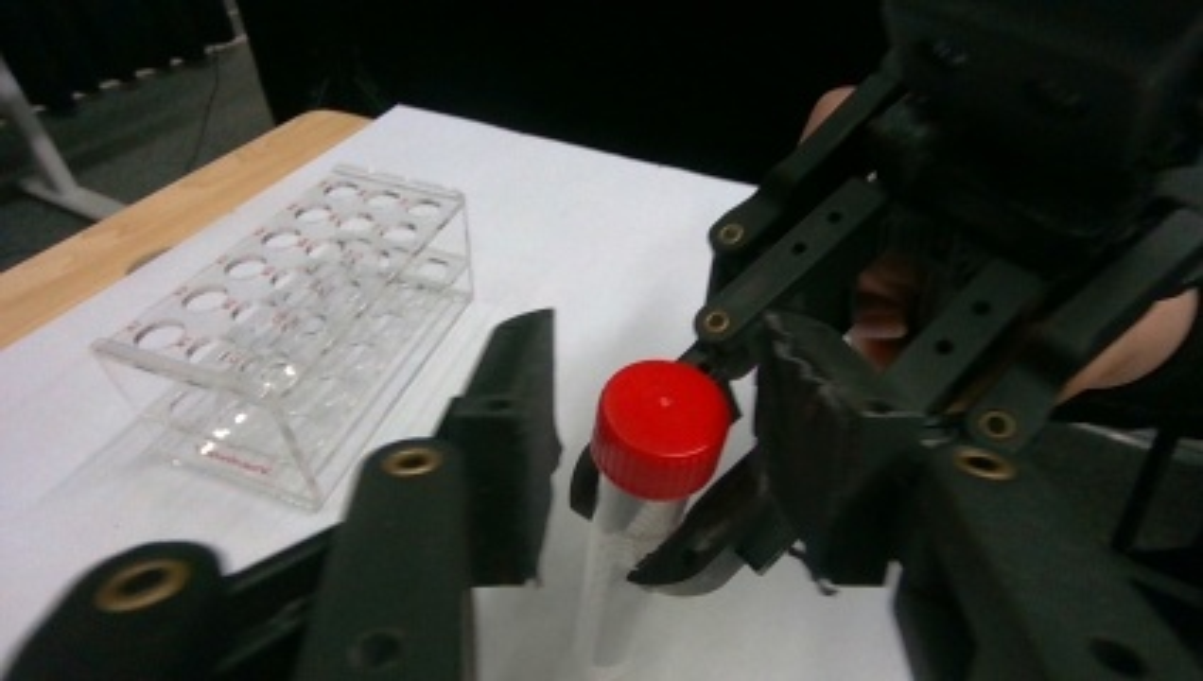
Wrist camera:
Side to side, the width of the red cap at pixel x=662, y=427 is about 2.0 cm.
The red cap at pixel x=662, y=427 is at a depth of 9.5 cm.
